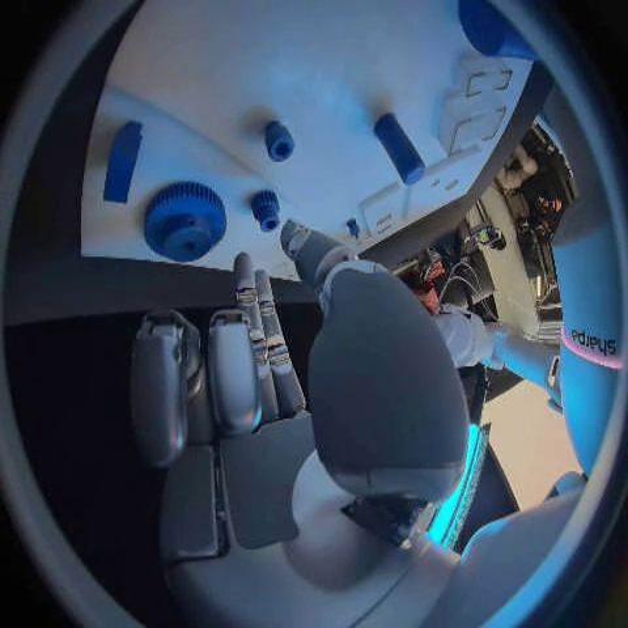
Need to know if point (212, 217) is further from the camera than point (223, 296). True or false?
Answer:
false
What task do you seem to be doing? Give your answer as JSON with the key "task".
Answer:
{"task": "reaching for or handling small blue parts on a white surface"}
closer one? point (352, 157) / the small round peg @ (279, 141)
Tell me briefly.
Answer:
The small round peg @ (279, 141) sits closer.
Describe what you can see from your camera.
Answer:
A grey robotic hand reaches towards a white surface holding several blue parts, including toothed and cylindrical ones. On the right there is a robot arm marked "sharpa", with cluttered equipment in the background. A strip of cyan light glows near the hand.
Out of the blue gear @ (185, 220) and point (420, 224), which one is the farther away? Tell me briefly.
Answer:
point (420, 224)
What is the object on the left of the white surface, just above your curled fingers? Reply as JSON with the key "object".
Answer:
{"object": "large blue gear"}
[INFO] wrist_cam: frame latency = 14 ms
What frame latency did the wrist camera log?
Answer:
The logged frame latency was 14 ms.
